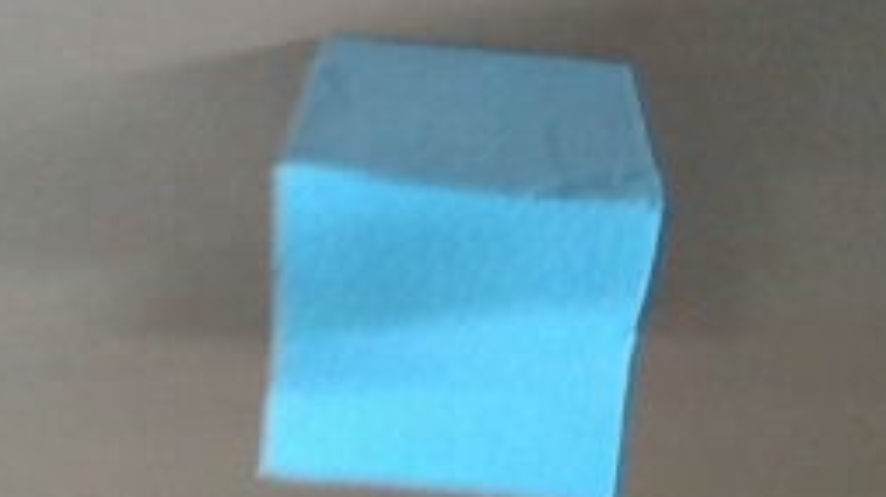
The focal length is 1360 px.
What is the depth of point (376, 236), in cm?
21.6
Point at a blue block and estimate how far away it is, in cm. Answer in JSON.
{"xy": [464, 194], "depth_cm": 21.3}
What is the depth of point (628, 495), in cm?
29.9
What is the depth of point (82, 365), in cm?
29.2
